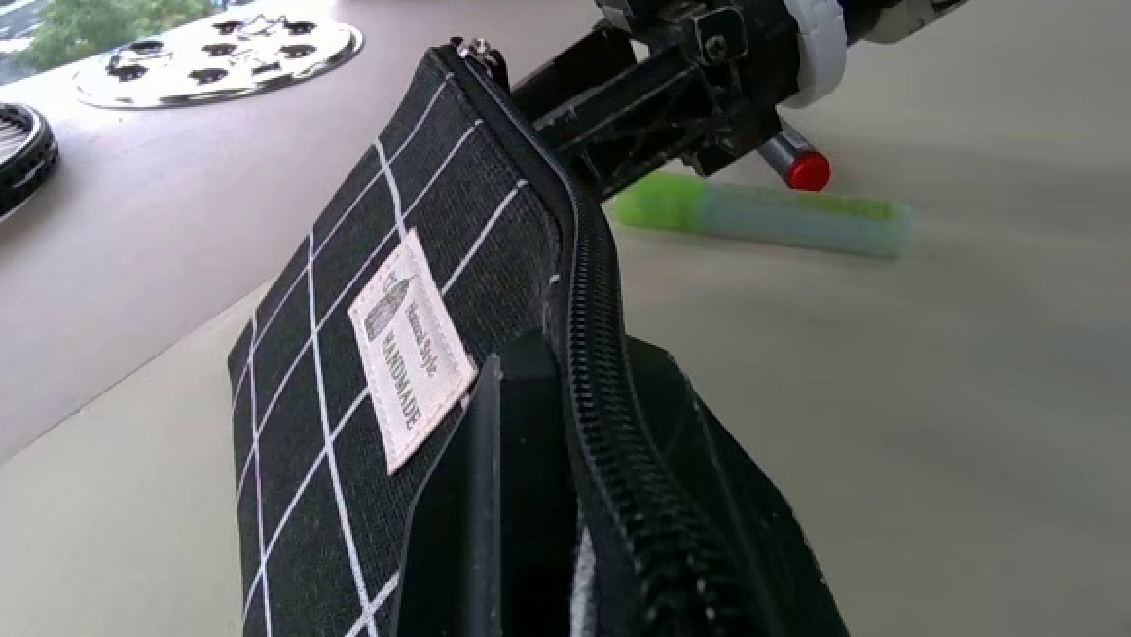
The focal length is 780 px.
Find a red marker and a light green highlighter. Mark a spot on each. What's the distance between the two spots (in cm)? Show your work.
Red marker: pixel (801, 164), depth ~ 32.6 cm
Light green highlighter: pixel (666, 201), depth ~ 30.8 cm
Offset across the image ~ 6.3 cm
Depth offset = 32.6 - 30.8 = 1.8 cm
Straight-line distance = sqrt(offset across the image**2 + depth offset**2) = sqrt(6.3**2 + 1.8**2) = 6.6 cm
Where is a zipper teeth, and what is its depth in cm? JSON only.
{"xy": [713, 626], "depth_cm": 6.0}
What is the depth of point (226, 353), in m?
0.266
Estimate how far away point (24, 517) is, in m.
0.211
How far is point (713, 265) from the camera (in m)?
0.286
